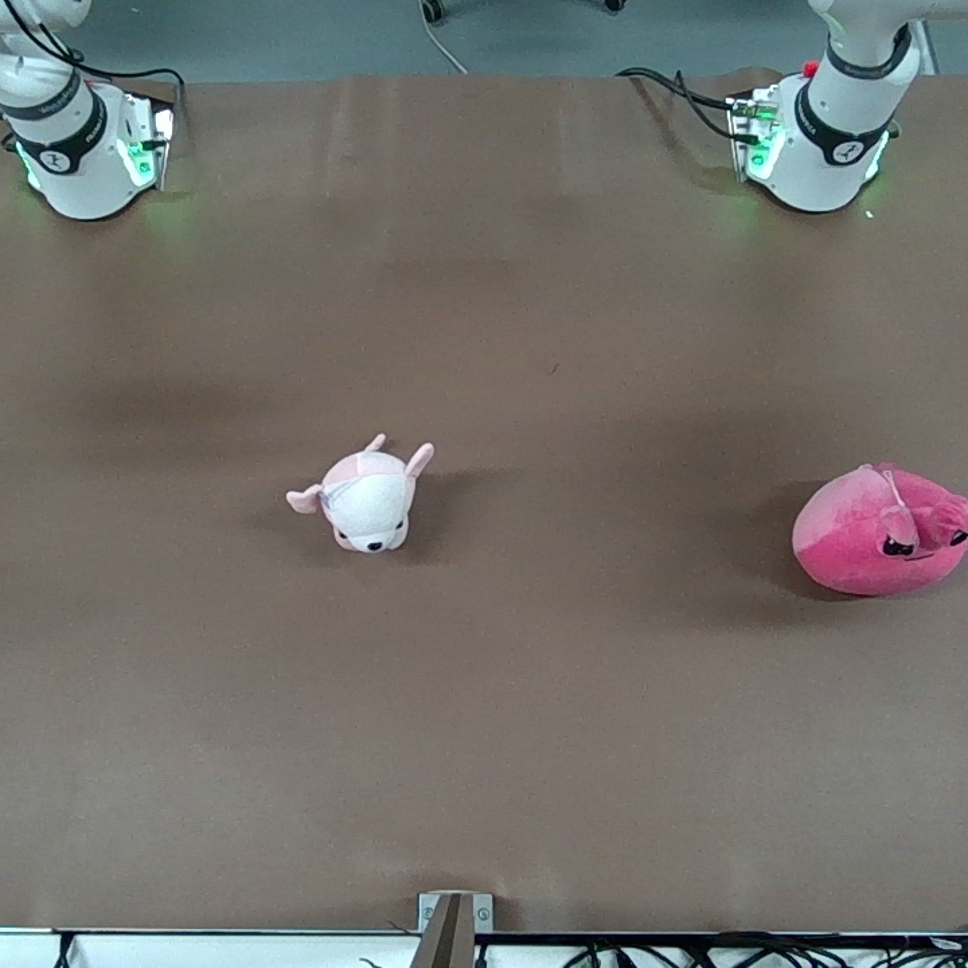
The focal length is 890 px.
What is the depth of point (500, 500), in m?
1.130
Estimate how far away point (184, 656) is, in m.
1.065
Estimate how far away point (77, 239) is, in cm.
127.9
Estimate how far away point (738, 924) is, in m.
0.951
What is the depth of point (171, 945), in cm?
96.6
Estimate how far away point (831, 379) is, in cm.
118.3
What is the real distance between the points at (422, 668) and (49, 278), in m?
0.768
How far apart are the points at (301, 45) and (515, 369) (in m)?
1.756
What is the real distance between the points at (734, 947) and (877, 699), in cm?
32.4
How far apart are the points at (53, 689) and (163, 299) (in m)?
0.542
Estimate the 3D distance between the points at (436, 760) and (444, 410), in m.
0.444
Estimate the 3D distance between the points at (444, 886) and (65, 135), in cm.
104.2
